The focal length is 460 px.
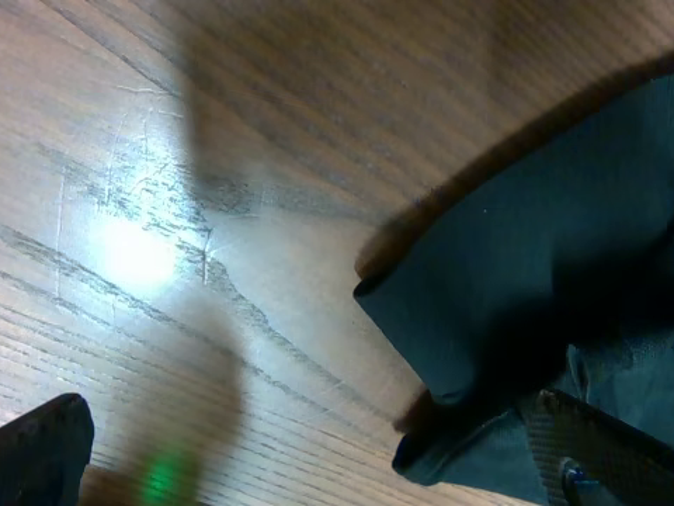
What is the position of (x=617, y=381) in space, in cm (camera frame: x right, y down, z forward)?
(11.5, 5.3, 19.2)

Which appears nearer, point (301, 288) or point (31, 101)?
point (31, 101)

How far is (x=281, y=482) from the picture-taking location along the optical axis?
217mm

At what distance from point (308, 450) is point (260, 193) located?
0.408 ft

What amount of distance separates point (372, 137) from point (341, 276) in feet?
0.176

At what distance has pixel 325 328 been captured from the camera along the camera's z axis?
18.6cm

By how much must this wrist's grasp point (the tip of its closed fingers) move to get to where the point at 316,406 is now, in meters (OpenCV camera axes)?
(-0.003, 0.034, 0.106)

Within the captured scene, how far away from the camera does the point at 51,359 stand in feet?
0.574

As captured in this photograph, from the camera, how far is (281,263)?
172 mm

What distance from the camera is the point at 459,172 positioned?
0.550ft

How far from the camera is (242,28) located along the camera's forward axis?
140mm

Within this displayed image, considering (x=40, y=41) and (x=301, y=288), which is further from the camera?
(x=301, y=288)

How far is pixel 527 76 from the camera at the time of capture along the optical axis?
0.158m

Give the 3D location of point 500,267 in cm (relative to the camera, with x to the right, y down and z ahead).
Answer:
(6.3, 0.6, 17.9)

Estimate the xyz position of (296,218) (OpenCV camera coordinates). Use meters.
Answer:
(-0.015, -0.013, 0.166)

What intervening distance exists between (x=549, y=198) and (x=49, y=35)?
0.175 m

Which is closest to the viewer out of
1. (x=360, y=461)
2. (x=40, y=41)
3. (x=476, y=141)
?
(x=40, y=41)

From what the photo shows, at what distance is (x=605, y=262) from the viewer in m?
0.182

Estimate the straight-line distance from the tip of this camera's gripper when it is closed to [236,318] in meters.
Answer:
0.091

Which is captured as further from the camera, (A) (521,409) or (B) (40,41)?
(A) (521,409)

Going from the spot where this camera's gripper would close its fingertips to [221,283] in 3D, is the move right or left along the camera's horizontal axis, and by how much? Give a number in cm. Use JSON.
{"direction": "left", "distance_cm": 3.8}

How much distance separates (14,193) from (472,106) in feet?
0.524

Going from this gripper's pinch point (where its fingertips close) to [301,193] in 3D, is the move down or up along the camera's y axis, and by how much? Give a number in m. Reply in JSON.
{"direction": "up", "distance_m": 0.055}

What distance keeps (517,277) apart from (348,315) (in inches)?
2.65

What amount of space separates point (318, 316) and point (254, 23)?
0.354 ft

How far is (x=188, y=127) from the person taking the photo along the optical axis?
149 millimetres

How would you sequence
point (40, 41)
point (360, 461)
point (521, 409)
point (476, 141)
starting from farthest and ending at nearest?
point (360, 461)
point (521, 409)
point (476, 141)
point (40, 41)
